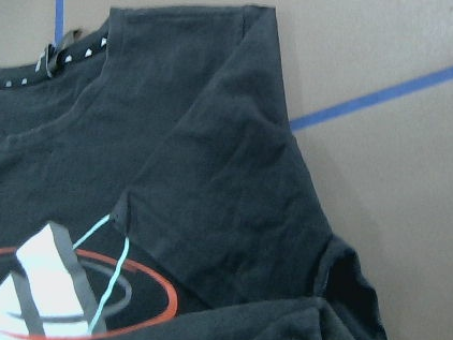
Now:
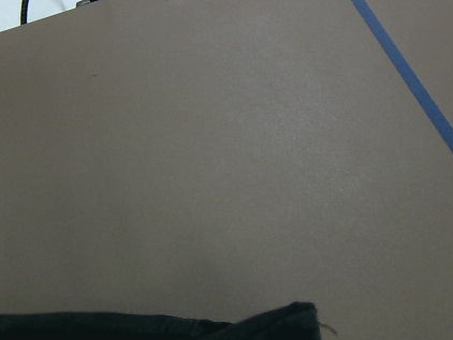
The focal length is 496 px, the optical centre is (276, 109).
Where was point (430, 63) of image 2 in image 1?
out of view
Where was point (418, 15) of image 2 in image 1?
out of view
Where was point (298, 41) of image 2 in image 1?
out of view
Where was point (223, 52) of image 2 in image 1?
out of view
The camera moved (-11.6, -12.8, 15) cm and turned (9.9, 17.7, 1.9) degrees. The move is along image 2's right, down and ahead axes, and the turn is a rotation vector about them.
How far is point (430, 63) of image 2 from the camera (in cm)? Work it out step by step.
In image 1: out of view, so can't triangulate
Estimated depth: about 36.5 cm
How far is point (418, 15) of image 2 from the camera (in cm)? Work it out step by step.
In image 1: out of view, so can't triangulate
Estimated depth: about 39.2 cm
